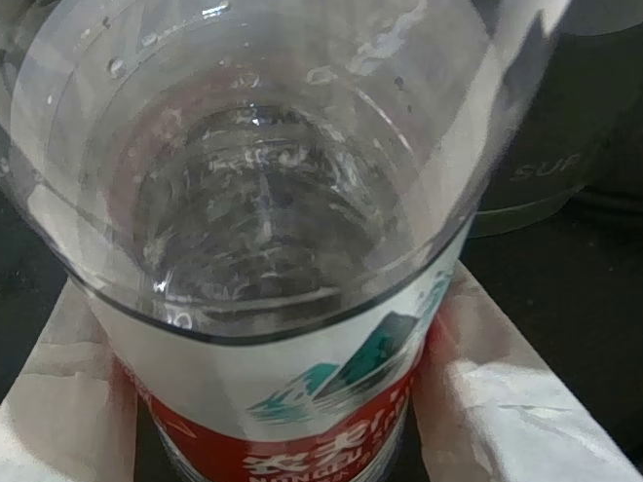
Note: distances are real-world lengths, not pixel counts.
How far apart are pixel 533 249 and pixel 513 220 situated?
1.4 centimetres

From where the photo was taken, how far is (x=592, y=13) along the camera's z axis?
130mm

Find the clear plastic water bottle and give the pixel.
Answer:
(264, 260)

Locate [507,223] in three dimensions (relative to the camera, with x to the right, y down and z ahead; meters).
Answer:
(0.055, -0.005, 0.205)

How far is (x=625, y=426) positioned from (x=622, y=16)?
11.9 centimetres

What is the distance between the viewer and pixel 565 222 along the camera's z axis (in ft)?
0.71

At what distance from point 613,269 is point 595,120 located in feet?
0.22

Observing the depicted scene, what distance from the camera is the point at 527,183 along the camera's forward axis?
0.597 ft

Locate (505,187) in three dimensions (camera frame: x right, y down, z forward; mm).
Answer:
(48, -14, 183)

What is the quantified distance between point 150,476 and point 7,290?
0.253ft

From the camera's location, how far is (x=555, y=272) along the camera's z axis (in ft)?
0.69

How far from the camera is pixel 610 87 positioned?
0.498ft

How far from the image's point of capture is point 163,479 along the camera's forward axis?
0.17 metres

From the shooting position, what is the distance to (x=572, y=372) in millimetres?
198

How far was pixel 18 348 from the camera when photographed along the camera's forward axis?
18.7cm
